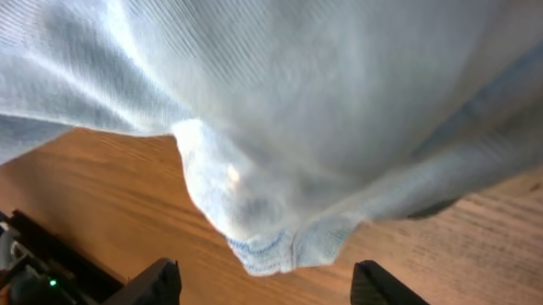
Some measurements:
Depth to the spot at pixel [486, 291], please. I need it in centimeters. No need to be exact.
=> It's roughly 11 cm from the lens.
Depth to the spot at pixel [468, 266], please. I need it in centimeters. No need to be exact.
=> It's roughly 11 cm from the lens.
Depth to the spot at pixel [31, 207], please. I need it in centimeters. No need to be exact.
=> It's roughly 41 cm from the lens.
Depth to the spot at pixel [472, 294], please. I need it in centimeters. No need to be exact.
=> It's roughly 12 cm from the lens.
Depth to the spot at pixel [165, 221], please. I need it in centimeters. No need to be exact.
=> It's roughly 22 cm from the lens.
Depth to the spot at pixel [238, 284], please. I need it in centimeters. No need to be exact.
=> It's roughly 22 cm from the lens.
